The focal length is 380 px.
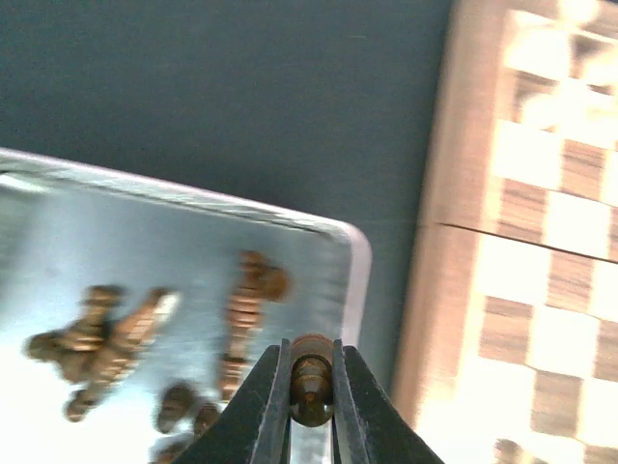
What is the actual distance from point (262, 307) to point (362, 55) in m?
0.15

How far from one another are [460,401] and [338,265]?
84 mm

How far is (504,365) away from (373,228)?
9.0 cm

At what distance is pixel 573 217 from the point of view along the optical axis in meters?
0.19

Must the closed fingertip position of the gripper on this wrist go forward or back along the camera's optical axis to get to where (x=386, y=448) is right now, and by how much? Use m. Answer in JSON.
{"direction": "back", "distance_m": 0.045}

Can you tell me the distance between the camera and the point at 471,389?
17.3 centimetres

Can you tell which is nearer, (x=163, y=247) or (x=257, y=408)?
(x=257, y=408)

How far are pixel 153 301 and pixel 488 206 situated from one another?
0.17 m

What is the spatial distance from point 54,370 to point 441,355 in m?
0.18

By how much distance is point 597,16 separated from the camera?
0.20 meters

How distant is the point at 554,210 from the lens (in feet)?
0.61

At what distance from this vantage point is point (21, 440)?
166 millimetres

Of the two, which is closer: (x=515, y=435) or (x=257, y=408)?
(x=257, y=408)

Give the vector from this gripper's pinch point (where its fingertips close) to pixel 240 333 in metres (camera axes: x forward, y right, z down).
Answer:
(0.086, -0.034, 0.014)

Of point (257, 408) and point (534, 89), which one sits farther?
point (534, 89)

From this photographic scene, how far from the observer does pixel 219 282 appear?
7.25 inches

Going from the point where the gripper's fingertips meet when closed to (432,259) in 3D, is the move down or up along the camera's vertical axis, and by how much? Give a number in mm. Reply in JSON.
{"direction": "up", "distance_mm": 21}

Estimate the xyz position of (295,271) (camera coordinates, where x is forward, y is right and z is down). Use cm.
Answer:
(19.0, -0.7, 1.8)

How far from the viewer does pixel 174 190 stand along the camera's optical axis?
0.563ft

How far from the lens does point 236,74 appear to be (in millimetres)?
198

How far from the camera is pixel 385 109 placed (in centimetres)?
20.7

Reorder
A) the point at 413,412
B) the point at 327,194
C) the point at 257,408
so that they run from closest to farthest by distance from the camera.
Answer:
the point at 257,408 → the point at 413,412 → the point at 327,194

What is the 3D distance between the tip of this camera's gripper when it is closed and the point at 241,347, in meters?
0.09

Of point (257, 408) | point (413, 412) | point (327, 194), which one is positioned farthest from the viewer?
point (327, 194)

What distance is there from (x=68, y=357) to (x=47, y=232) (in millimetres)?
58

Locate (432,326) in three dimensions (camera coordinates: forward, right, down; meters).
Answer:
(0.175, 0.056, 0.042)

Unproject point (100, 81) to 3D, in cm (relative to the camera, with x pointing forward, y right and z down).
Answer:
(18.8, -10.5, -7.6)
